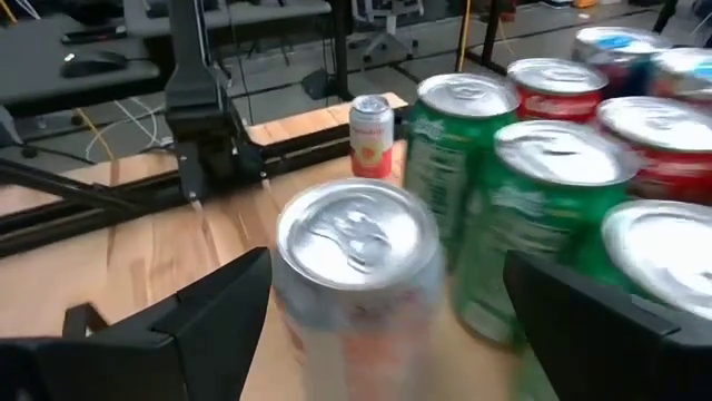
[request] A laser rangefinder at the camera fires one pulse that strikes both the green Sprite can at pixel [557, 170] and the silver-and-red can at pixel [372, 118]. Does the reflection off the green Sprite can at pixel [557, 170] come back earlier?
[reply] yes
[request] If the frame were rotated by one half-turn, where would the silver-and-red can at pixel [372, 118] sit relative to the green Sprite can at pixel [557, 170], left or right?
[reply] right
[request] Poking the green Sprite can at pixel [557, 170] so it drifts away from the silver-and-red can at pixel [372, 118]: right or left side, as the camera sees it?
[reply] left
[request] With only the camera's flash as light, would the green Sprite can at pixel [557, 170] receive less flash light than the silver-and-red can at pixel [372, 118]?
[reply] no
